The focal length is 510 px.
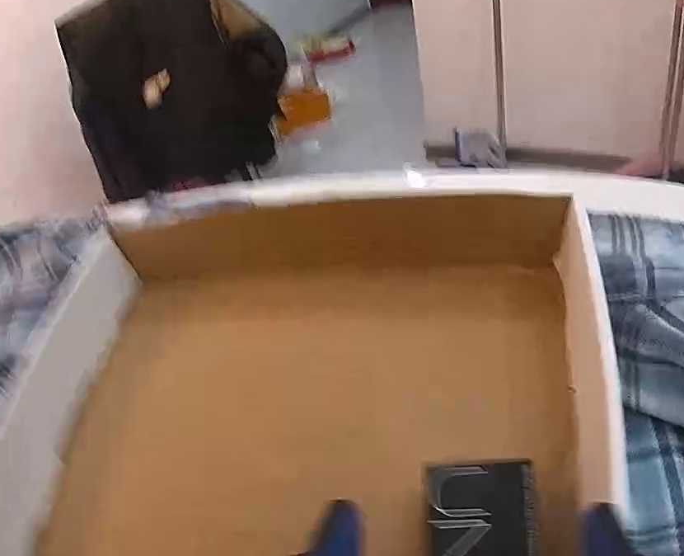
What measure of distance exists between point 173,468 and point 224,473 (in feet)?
0.08

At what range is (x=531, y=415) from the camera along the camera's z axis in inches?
6.58

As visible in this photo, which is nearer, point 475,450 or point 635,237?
point 475,450

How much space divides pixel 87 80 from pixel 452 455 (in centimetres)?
147.9

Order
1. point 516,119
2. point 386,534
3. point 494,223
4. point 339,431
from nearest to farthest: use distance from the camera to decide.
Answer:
point 386,534 < point 339,431 < point 494,223 < point 516,119

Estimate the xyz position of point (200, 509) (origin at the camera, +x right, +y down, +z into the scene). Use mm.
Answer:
(-59, 85, 177)

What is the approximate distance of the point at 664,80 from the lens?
118.4 cm

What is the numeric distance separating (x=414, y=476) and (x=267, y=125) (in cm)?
147.8

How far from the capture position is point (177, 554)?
0.542 feet

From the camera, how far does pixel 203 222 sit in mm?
243

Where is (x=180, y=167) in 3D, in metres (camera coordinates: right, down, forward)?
(-0.486, -0.337, 1.439)

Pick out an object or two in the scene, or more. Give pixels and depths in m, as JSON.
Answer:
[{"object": "cardboard tray", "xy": [93, 324], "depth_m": 0.247}]

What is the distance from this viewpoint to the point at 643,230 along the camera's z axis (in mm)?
226

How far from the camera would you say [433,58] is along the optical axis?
59.06 inches

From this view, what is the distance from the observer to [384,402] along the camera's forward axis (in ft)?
0.62

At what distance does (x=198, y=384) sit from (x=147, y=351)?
1.72 inches

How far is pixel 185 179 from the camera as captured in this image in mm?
1477

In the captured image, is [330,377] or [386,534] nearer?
[386,534]
